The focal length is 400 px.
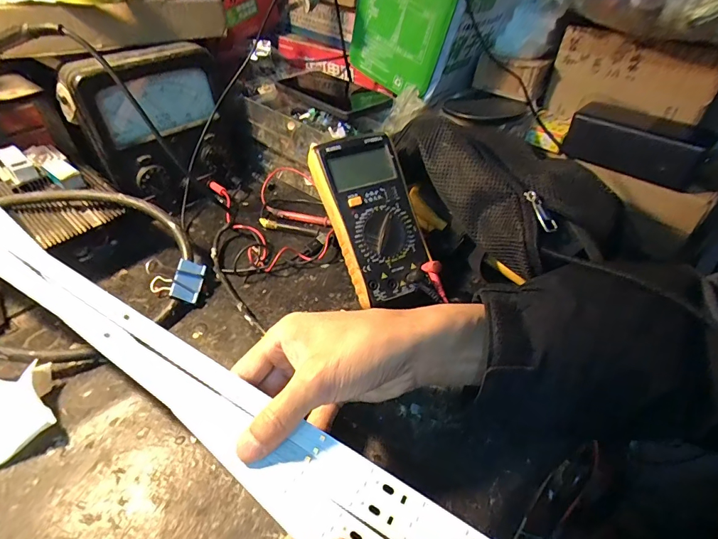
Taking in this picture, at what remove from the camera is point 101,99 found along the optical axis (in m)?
0.432

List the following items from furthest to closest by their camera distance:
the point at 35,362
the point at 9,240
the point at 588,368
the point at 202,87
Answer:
the point at 202,87 → the point at 9,240 → the point at 35,362 → the point at 588,368

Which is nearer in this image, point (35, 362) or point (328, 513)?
point (328, 513)

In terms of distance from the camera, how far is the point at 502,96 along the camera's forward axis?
51.3 cm

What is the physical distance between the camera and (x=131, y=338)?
1.004 feet

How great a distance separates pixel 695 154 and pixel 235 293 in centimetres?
47.2

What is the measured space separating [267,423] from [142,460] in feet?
0.389

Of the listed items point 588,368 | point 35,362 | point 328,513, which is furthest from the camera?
point 35,362

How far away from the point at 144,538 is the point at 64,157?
44.0cm

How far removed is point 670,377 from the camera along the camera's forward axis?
0.260 meters

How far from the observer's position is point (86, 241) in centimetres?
45.7

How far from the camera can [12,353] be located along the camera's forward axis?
1.075ft

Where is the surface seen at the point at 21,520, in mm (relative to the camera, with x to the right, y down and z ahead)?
(-218, 162, 260)

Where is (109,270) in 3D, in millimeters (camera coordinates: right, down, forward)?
(-281, 1, 454)

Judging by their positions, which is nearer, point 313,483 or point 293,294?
point 313,483

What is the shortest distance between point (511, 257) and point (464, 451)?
16.2 centimetres

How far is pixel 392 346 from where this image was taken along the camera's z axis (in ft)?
0.799

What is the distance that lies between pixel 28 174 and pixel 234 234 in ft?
0.770

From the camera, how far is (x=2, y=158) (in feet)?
1.528

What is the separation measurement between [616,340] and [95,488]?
360 millimetres

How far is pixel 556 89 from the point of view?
0.489 m

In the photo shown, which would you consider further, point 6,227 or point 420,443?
point 6,227

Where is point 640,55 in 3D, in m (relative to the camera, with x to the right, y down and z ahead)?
(0.291, -0.220, 0.416)
